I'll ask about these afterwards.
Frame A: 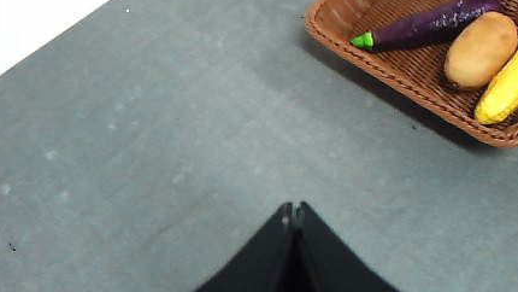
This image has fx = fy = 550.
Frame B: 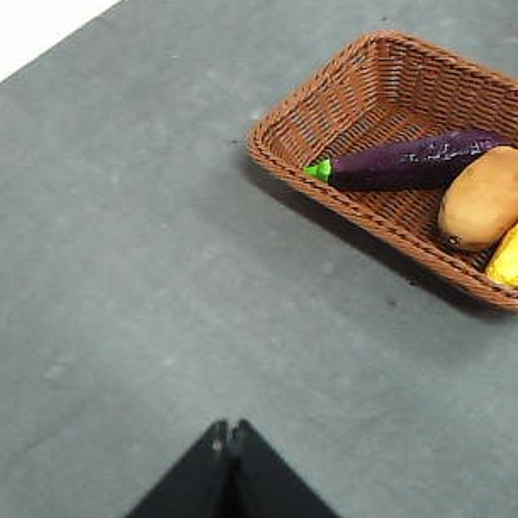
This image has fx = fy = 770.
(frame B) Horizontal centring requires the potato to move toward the left.
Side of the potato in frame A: right.
